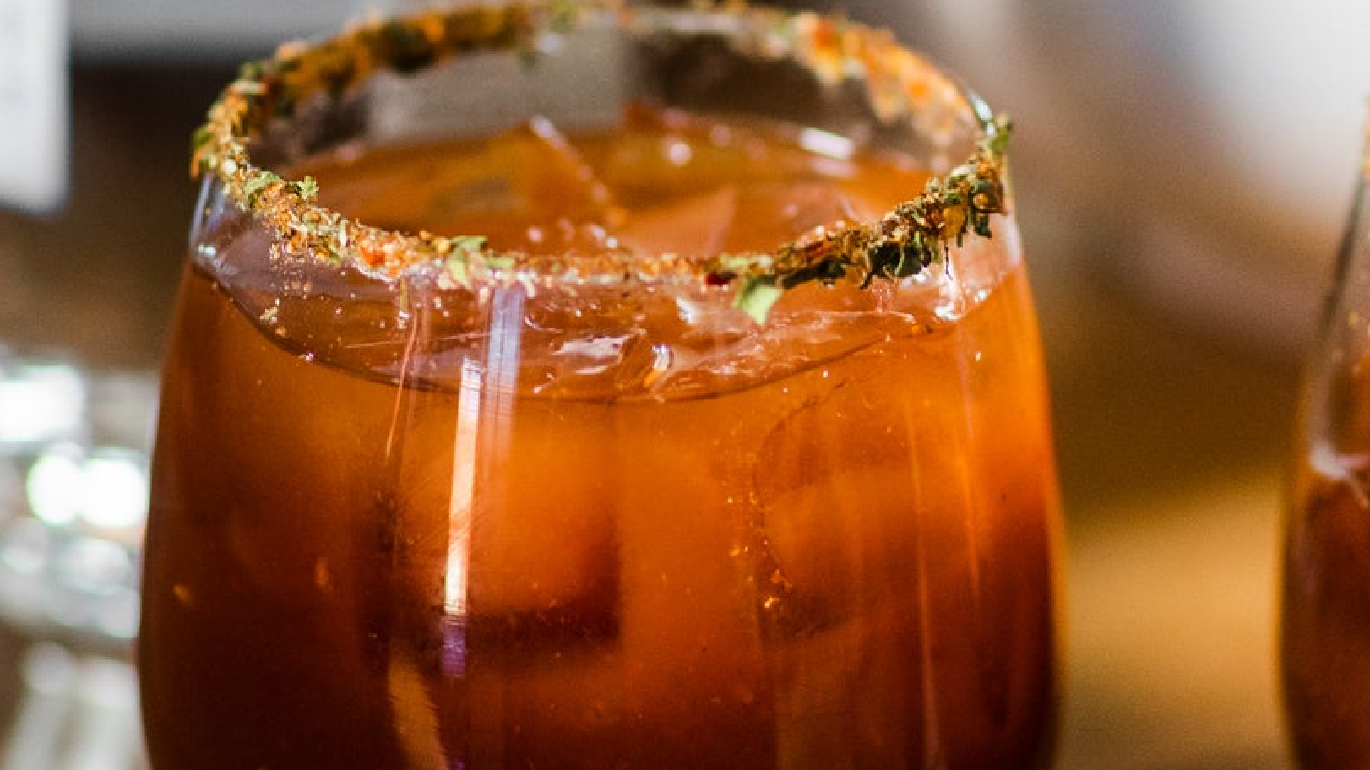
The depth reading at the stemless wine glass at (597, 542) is forty-seven centimetres.
